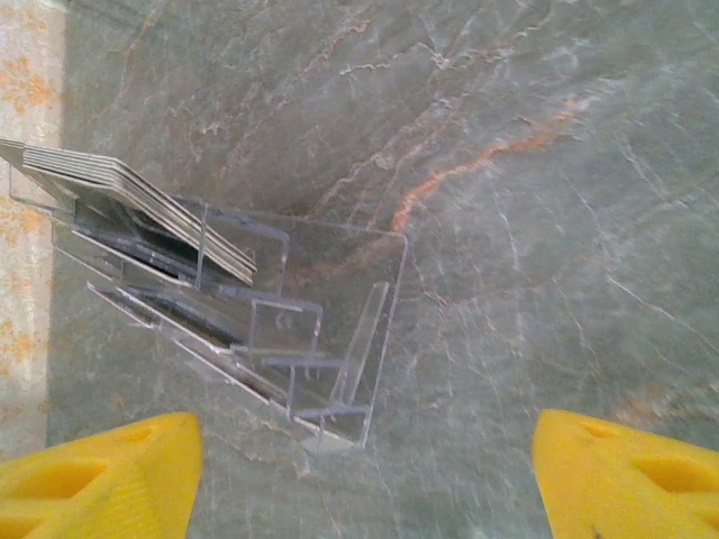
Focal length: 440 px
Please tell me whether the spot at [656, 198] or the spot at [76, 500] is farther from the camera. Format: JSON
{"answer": "spot at [656, 198]"}
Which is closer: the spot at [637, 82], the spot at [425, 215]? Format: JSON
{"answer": "spot at [637, 82]"}
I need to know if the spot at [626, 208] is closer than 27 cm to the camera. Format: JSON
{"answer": true}
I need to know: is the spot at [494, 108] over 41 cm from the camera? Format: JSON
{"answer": false}
